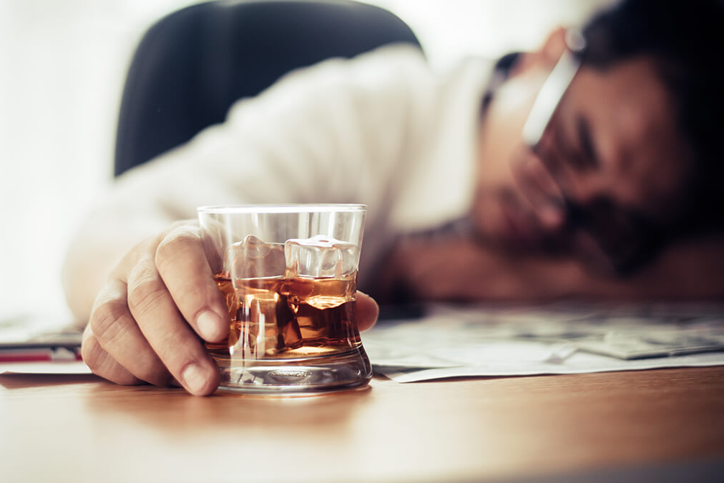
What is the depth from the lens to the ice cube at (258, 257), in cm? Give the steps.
Opposite edges: (230, 257), (285, 257)
Real size parallel to the image plane ≈ 3.2 cm
Size in the image = 285 - 230 = 55 px
Focal length ≈ 630 px
Depth = focal length * real size / size in the image = 630 * 3.2 / 55 = 36.7 cm
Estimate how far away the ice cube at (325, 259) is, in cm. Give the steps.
Opposite edges: (284, 255), (358, 255)
Real size parallel to the image plane ≈ 4.3 cm
Size in the image = 358 - 284 = 74 px
Depth = focal length * real size / size in the image = 630 * 4.3 / 74 = 36.6 cm
